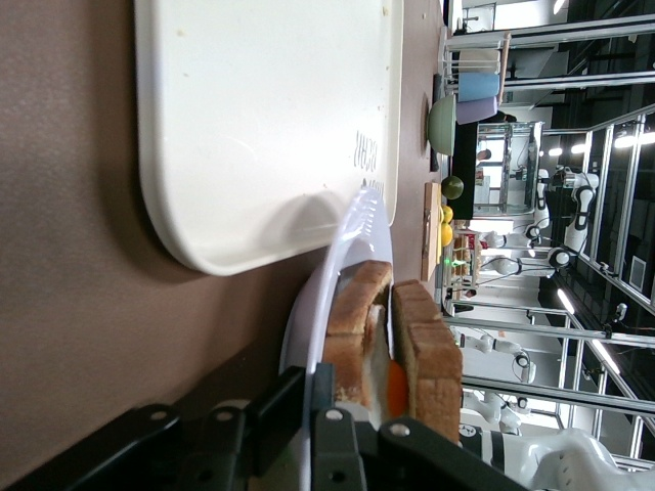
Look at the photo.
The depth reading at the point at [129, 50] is 4.3 in.
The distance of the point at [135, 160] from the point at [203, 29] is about 2.2 in.
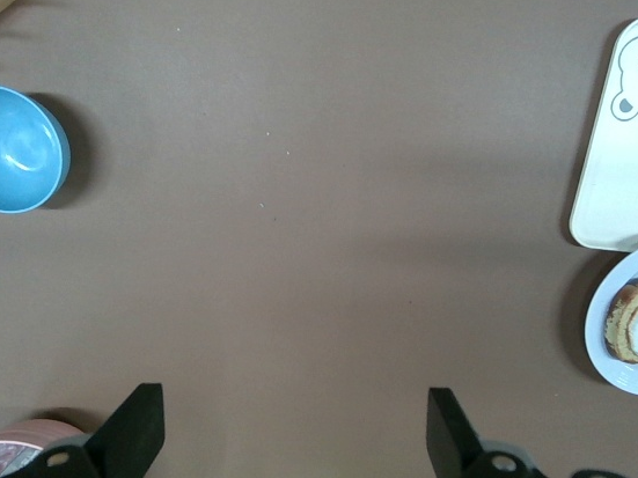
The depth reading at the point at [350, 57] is 20.0 in.
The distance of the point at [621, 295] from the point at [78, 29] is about 28.0 in.
